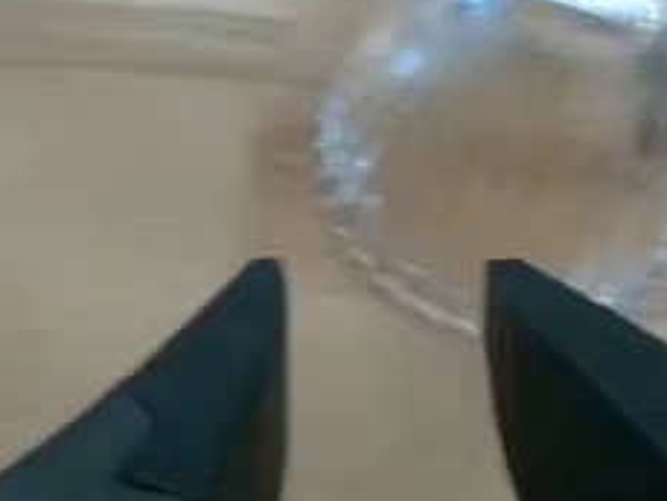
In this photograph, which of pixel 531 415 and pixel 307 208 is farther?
pixel 307 208

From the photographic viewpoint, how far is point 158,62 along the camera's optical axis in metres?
0.177

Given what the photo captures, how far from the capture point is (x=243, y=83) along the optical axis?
0.178m

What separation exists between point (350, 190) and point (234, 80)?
0.032m

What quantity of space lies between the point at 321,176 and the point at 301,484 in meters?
0.054

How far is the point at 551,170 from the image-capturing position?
17.7 centimetres

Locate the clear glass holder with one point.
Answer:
(607, 10)

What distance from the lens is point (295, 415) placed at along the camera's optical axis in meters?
0.149

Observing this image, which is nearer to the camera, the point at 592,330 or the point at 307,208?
the point at 592,330

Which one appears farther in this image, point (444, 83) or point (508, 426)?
point (444, 83)

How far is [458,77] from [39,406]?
9.7cm

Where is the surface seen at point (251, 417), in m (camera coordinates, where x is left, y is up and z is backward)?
(0.006, -0.013, -0.076)

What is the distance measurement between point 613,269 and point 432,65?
2.04 inches

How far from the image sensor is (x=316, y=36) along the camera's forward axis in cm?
18.5

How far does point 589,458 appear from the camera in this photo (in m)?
0.080

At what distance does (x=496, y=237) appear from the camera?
0.554ft

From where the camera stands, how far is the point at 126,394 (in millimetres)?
74

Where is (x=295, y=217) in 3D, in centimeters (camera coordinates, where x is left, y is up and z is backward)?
(0.7, 0.6, -16.5)
